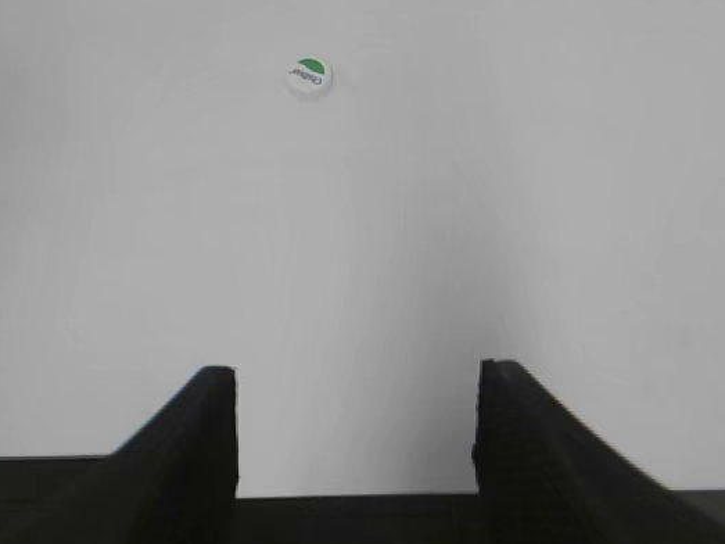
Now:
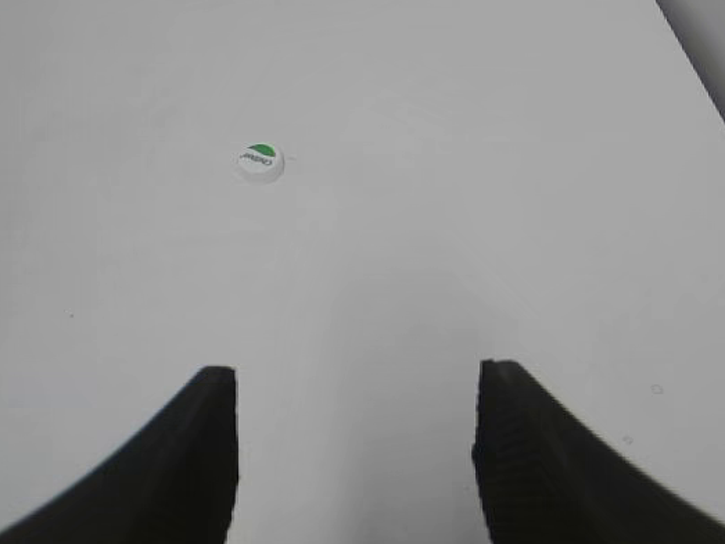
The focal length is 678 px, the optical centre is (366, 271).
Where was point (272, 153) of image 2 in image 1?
[322, 70]
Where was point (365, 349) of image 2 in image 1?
[406, 289]
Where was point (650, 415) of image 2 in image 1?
[668, 369]
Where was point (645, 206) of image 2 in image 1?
[699, 147]
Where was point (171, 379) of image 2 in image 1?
[228, 309]
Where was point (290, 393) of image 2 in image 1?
[336, 328]
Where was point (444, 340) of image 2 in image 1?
[481, 284]
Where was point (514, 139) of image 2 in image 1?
[574, 62]
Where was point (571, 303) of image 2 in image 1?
[609, 251]
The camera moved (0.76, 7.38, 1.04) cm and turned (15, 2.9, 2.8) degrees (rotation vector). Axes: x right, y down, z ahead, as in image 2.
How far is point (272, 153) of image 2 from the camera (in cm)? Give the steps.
Match in image 1: (322, 70)
Lens distortion: small
With the camera's turn undone = (322, 70) rotated by (-15, -2.9, -2.8) degrees = (285, 256)
Disparity in y = 256 − 153 = 103 px
Pixels from centre = 256 − 271 = -15 px
Depth = (focal length × move down − pixels from centre × move ahead) ÷ disparity = (678 × 7.38 − (-15) × 1.04) ÷ 103 = (5003.64 − (-15.6)) ÷ 103 = 5019.24 ÷ 103 = 48.7 cm
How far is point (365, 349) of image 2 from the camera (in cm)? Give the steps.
Match in image 1: (406, 289)
Lens distortion: small
With the camera's turn undone = (406, 289) rotated by (-15, -2.9, -2.8) degrees = (378, 471)
Disparity in y = 471 − 349 = 122 px
Pixels from centre = 471 − 271 = 200 px
Depth = (focal length × move down − pixels from centre × move ahead) ÷ disparity = (678 × 7.38 − 200 × 1.04) ÷ 122 = (5003.64 − 208) ÷ 122 = 4795.64 ÷ 122 = 39.3 cm
